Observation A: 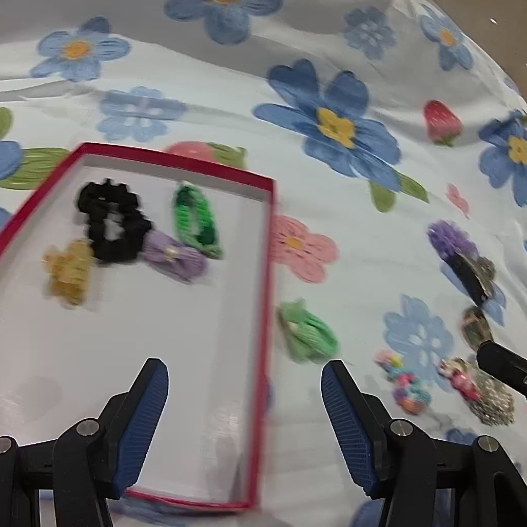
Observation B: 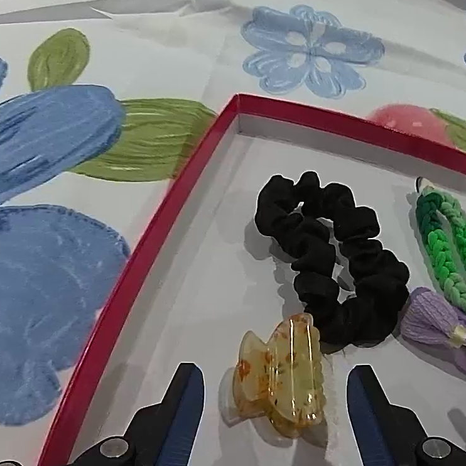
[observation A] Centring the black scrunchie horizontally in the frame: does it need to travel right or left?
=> right
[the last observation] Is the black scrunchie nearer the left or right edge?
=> right
